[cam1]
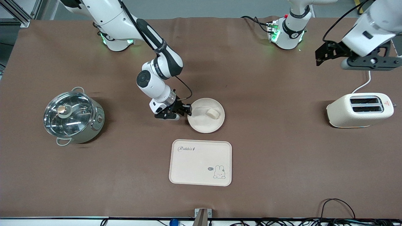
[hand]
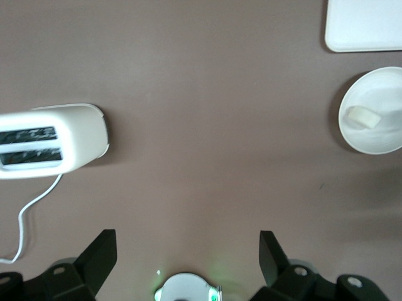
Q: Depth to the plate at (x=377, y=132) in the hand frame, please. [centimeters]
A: I'd say 58.9 centimeters.
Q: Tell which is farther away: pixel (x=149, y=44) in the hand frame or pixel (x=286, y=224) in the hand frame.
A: Probably pixel (x=286, y=224) in the hand frame.
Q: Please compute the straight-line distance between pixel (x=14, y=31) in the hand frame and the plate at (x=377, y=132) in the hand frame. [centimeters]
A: Approximately 89.3 centimeters.
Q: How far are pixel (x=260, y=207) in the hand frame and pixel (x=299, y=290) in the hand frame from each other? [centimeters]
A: approx 57.9 centimeters
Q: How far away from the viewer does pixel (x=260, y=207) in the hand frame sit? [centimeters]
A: I'd say 65.0 centimeters.
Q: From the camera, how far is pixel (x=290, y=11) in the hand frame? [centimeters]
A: Looks like 52.7 centimeters.
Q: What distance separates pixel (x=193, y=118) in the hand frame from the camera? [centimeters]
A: I'd say 59.5 centimeters.
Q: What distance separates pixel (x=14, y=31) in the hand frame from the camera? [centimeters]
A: That's 55.9 centimeters.
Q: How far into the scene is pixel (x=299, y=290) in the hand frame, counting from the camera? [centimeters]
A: About 9.2 centimeters from the camera.
